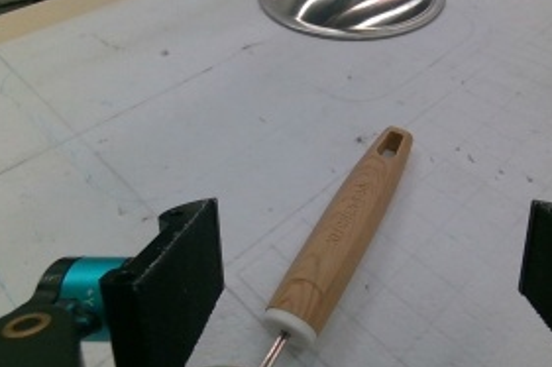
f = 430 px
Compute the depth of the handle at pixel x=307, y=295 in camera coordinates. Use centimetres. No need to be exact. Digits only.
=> 15
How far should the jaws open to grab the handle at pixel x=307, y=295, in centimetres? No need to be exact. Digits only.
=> 2
